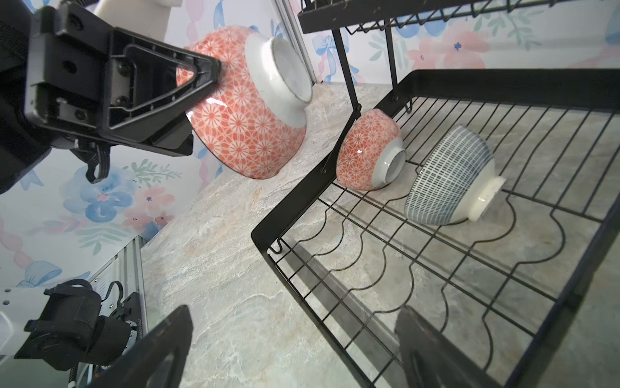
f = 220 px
my fingertips and the patterned bowl seen at <244, 114>, less than 60 mm apart?
no
Figure out whether the matching red bowl seen at <366, 151> lies left or right of the hand.
right
Give the along-axis distance from the fingertip plane to the blue-lined bowl seen at <449, 175>. (Unit: mm)
138 mm
From this vantage point, how far off is the matching red bowl seen at <366, 151>? (Unit: mm)
283 mm
What left-right and up-down translation of the end effector aligns it with the blue-lined bowl seen at <449, 175>, leaving depth alone? (Unit: mm)
right 150 mm and up 8 mm
